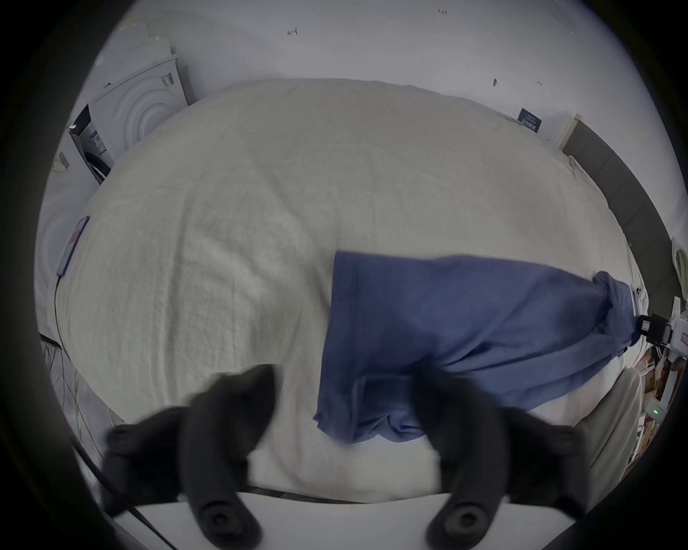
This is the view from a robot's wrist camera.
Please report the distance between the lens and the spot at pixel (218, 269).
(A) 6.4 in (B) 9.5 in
(A) 6.4 in
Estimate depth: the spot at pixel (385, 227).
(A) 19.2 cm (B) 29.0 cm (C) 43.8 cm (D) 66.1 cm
(A) 19.2 cm
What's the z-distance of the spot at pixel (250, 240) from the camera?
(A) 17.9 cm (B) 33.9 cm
(A) 17.9 cm
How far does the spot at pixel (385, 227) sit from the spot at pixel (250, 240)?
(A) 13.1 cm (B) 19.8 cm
(A) 13.1 cm
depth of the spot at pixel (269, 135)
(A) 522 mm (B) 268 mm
(B) 268 mm
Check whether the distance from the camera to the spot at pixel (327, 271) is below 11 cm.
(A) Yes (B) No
(B) No
